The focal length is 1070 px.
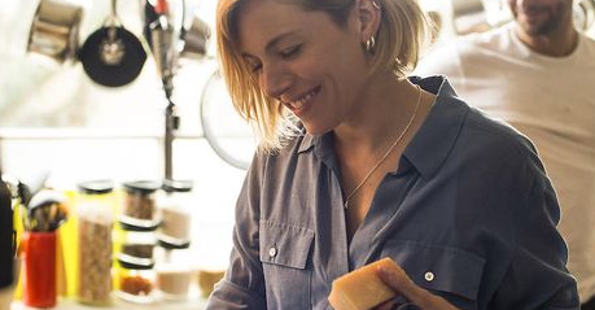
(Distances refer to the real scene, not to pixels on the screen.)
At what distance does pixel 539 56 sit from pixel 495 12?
1.65 metres

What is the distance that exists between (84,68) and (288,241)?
171 cm

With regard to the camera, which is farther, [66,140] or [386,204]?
[66,140]

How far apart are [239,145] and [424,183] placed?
2321 mm

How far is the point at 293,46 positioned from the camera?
4.84 ft

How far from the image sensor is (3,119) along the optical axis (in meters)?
4.02

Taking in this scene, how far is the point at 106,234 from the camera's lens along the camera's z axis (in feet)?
10.5

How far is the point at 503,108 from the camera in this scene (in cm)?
267

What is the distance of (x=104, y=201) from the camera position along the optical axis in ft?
10.6

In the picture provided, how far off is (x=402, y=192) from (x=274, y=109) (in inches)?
10.2

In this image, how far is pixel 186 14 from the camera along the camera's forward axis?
10.9 feet

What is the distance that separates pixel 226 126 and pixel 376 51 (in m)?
2.23

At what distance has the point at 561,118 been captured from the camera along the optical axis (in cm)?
271

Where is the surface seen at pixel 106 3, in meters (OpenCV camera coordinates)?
(-0.67, -0.53, 3.79)

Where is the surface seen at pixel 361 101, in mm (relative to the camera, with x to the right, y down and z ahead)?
(94, -79, 1594)

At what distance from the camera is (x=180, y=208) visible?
332 centimetres

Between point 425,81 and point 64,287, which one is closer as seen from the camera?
point 425,81

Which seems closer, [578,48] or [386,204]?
[386,204]

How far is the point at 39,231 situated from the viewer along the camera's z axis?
3054 millimetres

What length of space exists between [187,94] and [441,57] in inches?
54.4

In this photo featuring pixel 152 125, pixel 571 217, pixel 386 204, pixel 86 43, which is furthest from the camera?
pixel 152 125

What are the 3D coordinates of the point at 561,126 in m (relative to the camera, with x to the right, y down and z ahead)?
(0.67, -0.07, 2.71)

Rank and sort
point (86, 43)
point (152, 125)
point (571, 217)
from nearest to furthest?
point (571, 217)
point (86, 43)
point (152, 125)
